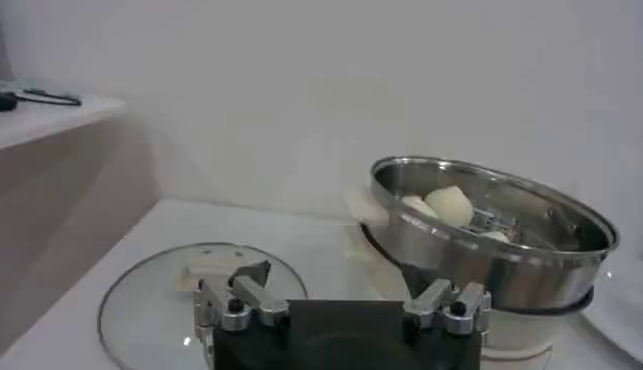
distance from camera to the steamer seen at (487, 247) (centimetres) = 31.2
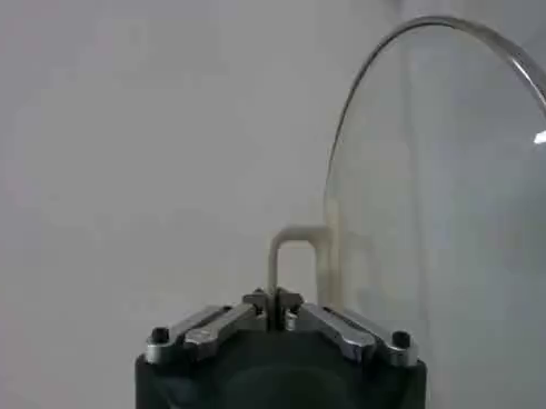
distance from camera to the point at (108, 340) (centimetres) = 47.6
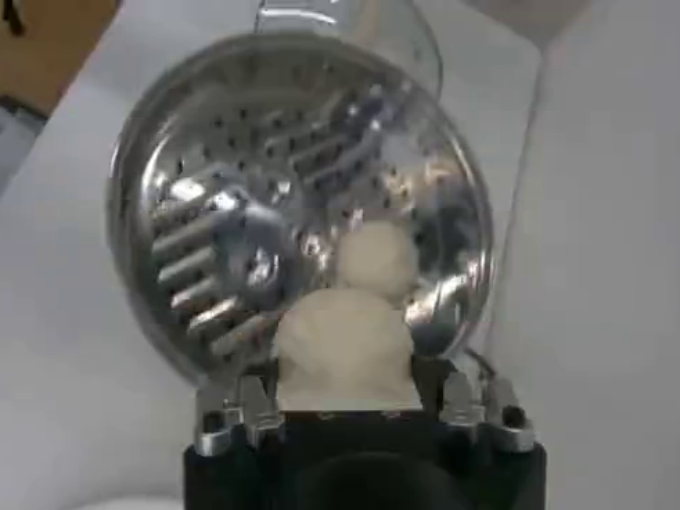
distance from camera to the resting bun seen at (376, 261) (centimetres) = 37.2
